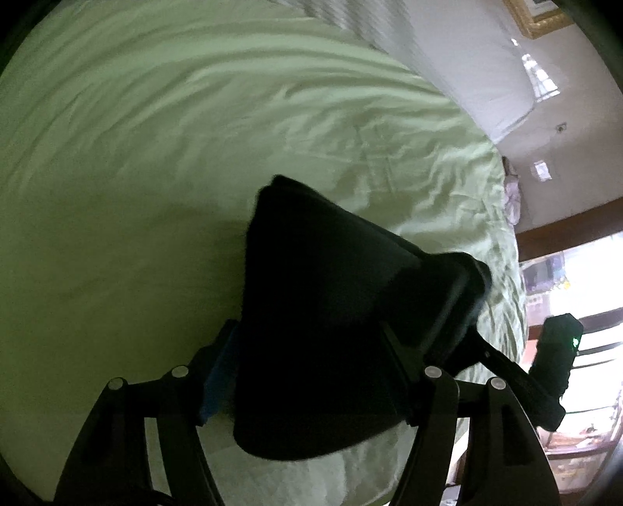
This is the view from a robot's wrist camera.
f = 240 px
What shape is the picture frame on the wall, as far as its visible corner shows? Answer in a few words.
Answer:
rectangular, with a square corner
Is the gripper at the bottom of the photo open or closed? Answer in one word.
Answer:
open
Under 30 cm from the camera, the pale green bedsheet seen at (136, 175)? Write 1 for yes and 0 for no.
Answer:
1
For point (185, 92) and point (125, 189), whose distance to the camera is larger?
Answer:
point (185, 92)
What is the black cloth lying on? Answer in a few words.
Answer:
a light green bedsheet
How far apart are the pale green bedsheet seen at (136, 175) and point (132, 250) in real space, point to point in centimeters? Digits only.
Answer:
5.1
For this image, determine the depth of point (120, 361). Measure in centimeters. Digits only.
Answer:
9.8
